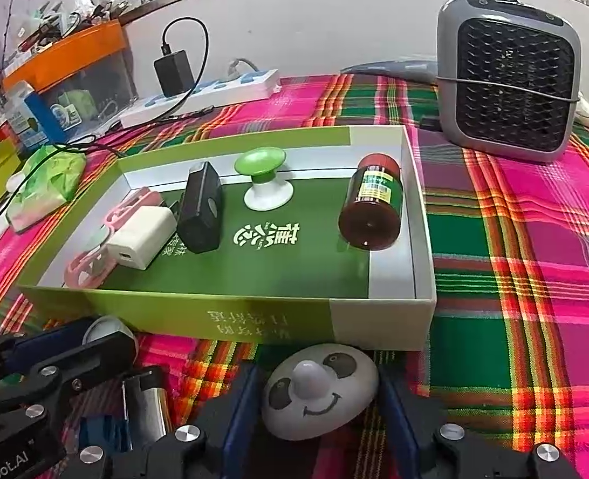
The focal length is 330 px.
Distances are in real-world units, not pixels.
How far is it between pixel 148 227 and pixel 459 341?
18.3 centimetres

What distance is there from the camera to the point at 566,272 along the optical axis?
13.9 cm

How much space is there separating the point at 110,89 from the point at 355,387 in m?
0.748

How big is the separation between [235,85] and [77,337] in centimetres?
38.0

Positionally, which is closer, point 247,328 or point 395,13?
point 247,328

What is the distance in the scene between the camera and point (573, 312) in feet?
0.393

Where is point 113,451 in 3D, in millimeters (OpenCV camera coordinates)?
(-76, 82, 99)

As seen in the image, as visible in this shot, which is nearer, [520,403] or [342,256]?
[520,403]

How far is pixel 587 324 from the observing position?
0.113 m

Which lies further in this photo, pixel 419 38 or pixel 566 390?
pixel 419 38

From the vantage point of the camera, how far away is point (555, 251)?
15.1 cm

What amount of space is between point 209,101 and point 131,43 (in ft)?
1.323

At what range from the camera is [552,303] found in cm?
12.7

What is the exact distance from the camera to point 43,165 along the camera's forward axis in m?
0.307

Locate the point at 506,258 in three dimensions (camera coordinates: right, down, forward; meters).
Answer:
(0.115, 0.007, 0.154)

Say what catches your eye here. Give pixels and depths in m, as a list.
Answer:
- panda puck [320,395]: 0.099 m

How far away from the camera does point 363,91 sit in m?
0.389

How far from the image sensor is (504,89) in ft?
0.629
